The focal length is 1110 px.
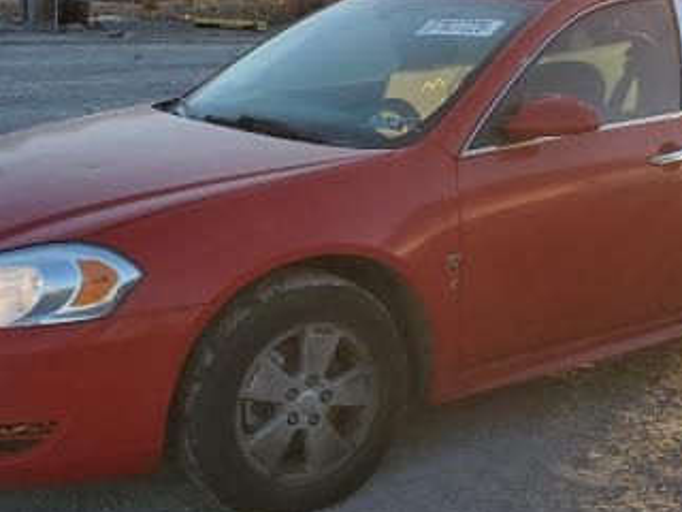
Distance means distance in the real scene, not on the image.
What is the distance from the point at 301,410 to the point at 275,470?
19 centimetres

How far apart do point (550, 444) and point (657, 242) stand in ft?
2.72

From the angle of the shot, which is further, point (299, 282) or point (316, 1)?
point (316, 1)

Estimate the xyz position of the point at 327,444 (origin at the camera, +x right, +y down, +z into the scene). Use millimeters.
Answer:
(-41, 566, 3360)

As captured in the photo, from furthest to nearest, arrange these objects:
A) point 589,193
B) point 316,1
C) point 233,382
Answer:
point 316,1
point 589,193
point 233,382

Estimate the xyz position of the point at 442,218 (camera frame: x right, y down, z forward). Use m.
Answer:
(0.31, -0.12, 3.44)

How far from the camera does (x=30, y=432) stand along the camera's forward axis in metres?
2.97

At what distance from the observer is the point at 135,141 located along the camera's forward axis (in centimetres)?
382

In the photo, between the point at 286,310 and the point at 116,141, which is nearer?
the point at 286,310

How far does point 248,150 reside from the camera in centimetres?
356

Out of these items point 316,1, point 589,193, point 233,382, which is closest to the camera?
point 233,382

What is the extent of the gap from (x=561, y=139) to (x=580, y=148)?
3.4 inches

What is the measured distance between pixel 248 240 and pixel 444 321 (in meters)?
0.76

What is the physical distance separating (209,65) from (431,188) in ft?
49.3

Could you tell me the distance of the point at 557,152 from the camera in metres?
3.71

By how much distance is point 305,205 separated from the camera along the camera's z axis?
3213 millimetres

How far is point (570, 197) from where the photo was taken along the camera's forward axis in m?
3.71

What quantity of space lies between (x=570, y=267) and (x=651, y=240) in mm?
400

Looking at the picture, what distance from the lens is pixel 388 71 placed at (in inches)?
159

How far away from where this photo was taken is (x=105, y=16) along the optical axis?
104 ft

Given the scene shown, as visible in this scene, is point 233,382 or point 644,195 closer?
point 233,382

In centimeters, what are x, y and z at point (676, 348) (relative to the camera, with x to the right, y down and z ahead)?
(146, 40, 481)

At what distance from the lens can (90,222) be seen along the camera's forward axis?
3.05m
